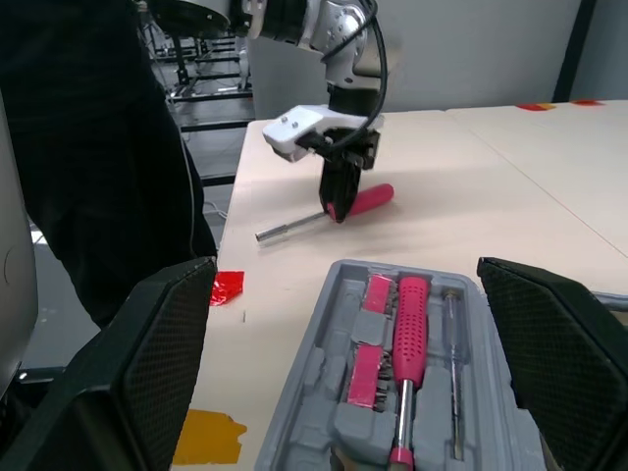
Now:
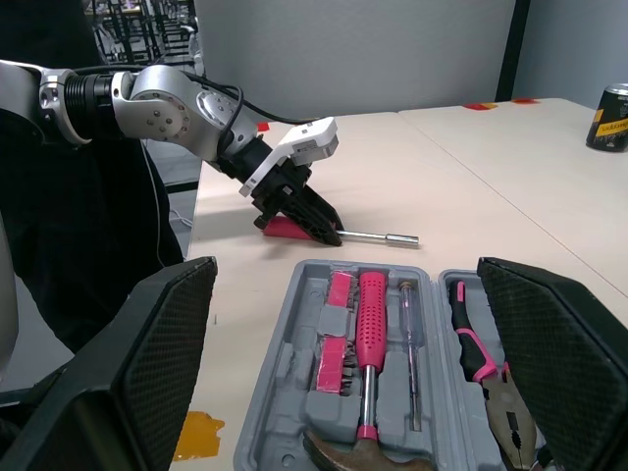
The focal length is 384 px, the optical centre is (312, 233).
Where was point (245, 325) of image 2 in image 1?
[275, 324]
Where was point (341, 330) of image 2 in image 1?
[378, 338]
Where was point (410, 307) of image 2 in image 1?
[455, 319]
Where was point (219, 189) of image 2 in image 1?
[256, 182]
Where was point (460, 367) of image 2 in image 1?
[511, 392]
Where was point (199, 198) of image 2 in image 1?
[236, 190]
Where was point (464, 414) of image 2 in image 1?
[515, 447]
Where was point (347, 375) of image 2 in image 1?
[382, 388]
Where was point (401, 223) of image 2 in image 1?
[447, 226]
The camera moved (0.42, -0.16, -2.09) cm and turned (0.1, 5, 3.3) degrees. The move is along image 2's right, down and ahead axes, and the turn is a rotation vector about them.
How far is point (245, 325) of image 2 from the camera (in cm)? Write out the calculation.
Match in image 1: (275, 324)
Lens distortion: small
Corrected for the turn = (275, 324) rotated by (-0.1, -5, -3.3) degrees = (246, 329)
Disparity in y = 329 − 325 = 4 px, too small to triangulate
Estimated depth ≈ 32.1 cm
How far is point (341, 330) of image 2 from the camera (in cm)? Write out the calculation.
Match in image 1: (378, 338)
Lens distortion: small
Corrected for the turn = (378, 338) rotated by (-0.1, -5, -3.3) degrees = (350, 335)
Disparity in x = 350 − 341 = 9 px, too small to triangulate
Estimated depth ≈ 28.7 cm
